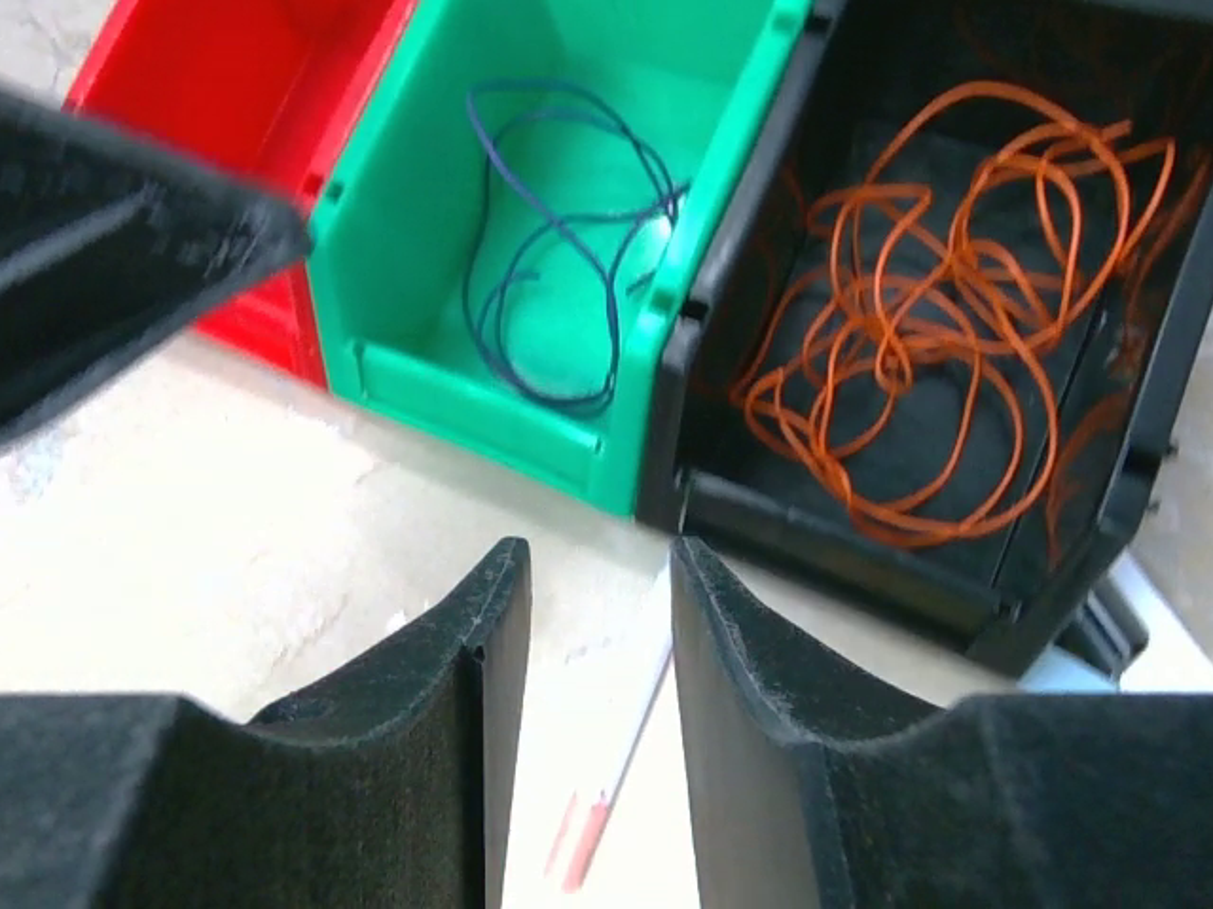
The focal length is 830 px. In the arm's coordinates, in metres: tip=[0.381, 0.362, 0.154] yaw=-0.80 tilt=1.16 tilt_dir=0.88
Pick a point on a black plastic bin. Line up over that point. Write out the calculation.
Black plastic bin: pixel (1168, 65)
Going straight down, the gripper lands at: (699, 612)
Gap right in the image ≈ 0.141 m
Gap up in the image ≈ 0.138 m
Image right, in the arm's axes = (cos(yaw), sin(yaw)) = (cos(-0.80), sin(-0.80)) = (0.697, -0.717)
Image up, in the arm's axes = (-sin(yaw), cos(yaw)) = (0.717, 0.697)
Move = gap right * image right + gap up * image up = 0.141 * (0.697, -0.717) + 0.138 * (0.717, 0.697) = (0.197, -0.005) m
Goal = tip + move = (0.381, 0.362) + (0.197, -0.005) = (0.578, 0.357) m
Length of the move = sqrt(0.197^2 + (-0.005)^2) = 0.197 m
Lined up before moving (within 0.02 m)? 0.197 >= 0.02, so no
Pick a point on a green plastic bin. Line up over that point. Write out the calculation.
Green plastic bin: pixel (677, 57)
Going straight down, the gripper lands at: (699, 612)
Gap right in the image ≈ 0.001 m
Gap up in the image ≈ 0.205 m
Image right, in the arm's axes = (cos(yaw), sin(yaw)) = (cos(-0.80), sin(-0.80)) = (0.697, -0.717)
Image up, in the arm's axes = (-sin(yaw), cos(yaw)) = (0.717, 0.697)
Move = gap right * image right + gap up * image up = 0.001 * (0.697, -0.717) + 0.205 * (0.717, 0.697) = (0.148, 0.142) m
Goal = tip + move = (0.381, 0.362) + (0.148, 0.142) = (0.529, 0.504) m
Length of the move = sqrt(0.148^2 + 0.142^2) = 0.205 m
Lined up before moving (within 0.02 m)? 0.205 >= 0.02, so no
